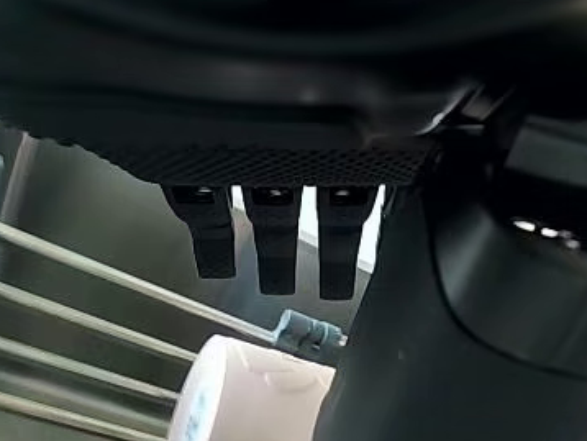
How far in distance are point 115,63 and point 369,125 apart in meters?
0.028

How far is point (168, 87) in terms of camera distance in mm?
56

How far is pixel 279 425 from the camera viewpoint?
0.547ft

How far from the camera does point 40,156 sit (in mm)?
313

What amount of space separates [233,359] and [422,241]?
0.417 feet

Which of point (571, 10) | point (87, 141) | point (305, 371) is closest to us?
point (571, 10)

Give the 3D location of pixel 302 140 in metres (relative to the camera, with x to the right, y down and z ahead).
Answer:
(0.001, -0.010, 0.063)

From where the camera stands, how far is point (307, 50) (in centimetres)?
5.0

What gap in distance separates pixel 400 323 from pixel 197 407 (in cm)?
13.6

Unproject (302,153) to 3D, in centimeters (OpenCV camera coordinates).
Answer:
(0.1, -0.9, 7.2)

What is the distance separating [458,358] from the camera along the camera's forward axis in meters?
0.058

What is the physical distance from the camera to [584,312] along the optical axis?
5.2 centimetres

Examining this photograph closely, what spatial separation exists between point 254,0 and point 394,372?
0.047 meters

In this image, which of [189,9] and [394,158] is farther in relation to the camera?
[394,158]

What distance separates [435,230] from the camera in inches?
2.37

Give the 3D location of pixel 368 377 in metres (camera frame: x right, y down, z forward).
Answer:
(0.011, 0.023, 0.069)

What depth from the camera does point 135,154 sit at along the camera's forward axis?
78 mm

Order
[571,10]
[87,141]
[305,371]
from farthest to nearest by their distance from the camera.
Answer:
1. [305,371]
2. [87,141]
3. [571,10]

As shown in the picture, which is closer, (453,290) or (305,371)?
(453,290)

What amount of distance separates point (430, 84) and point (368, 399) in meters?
0.043

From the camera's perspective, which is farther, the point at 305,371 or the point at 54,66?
the point at 305,371

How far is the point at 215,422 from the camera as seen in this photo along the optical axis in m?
0.162
